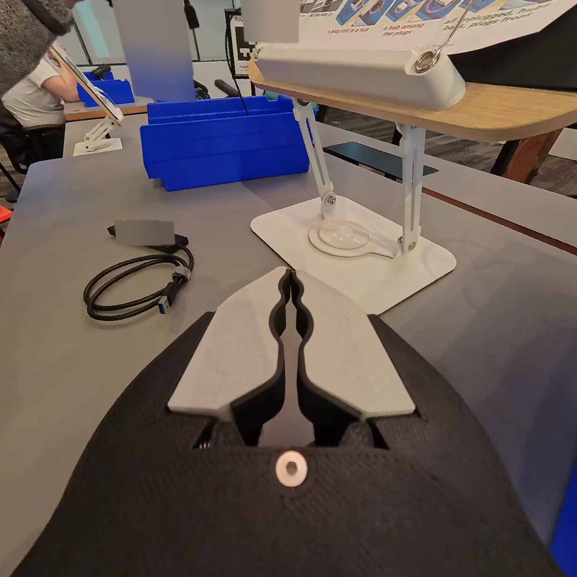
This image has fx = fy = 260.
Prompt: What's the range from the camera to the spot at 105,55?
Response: 369.0 cm from the camera.

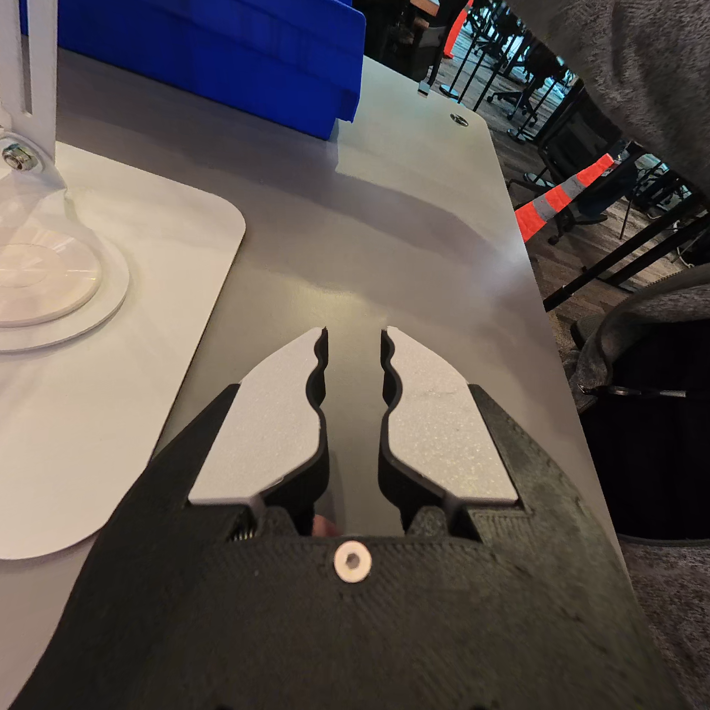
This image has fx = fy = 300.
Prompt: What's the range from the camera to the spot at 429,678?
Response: 3.8 cm from the camera.

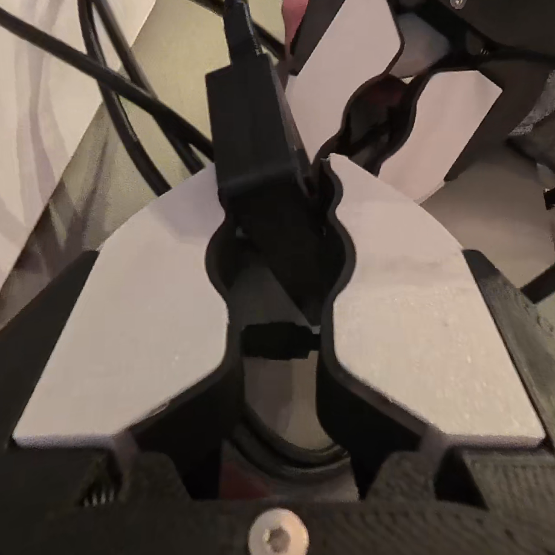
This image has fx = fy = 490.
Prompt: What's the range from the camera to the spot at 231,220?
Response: 10.1 cm from the camera.

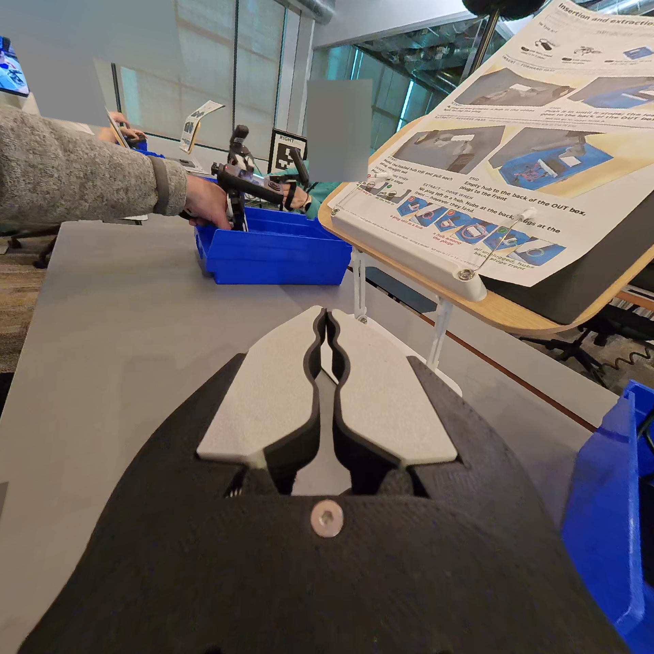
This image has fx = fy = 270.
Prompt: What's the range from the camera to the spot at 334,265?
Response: 56.6 cm from the camera.

